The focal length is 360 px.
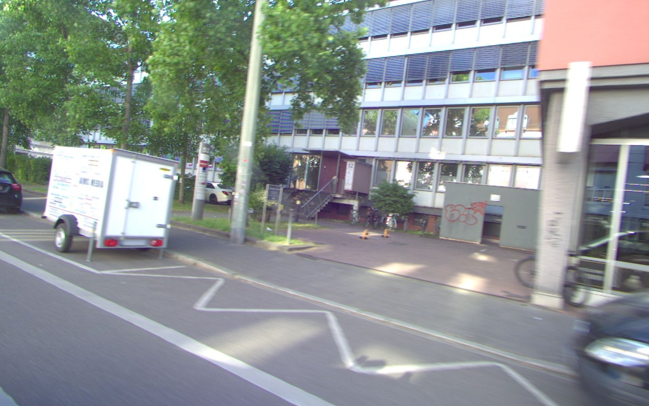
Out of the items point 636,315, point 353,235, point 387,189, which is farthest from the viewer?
point 387,189

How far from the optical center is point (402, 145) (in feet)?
79.5

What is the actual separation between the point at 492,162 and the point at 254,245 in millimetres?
16263

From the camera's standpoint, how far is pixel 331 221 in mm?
23162

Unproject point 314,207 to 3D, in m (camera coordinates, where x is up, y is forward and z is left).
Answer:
(-0.24, 22.39, 0.57)

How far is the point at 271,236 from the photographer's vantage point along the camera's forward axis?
456 inches

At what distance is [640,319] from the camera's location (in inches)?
103

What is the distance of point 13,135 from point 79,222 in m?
29.0

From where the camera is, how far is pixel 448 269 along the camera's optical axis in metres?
9.43

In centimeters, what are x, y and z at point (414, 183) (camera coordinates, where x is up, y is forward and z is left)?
(122, 2366, -585)

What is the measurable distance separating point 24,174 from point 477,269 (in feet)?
105

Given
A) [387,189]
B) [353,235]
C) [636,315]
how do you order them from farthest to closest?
[387,189] → [353,235] → [636,315]

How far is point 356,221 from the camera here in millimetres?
21987

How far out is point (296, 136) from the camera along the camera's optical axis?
28832 millimetres

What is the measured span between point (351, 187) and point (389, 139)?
14.9 ft

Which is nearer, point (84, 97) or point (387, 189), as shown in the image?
point (84, 97)

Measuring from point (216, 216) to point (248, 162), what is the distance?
7616mm

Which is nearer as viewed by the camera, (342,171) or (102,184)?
(102,184)

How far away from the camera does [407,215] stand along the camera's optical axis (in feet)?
78.4

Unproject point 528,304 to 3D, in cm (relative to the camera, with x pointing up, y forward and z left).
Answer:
(-182, 676, -381)

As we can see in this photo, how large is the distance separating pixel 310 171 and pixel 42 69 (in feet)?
62.0

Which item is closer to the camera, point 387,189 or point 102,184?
point 102,184

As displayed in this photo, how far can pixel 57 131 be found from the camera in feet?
64.4
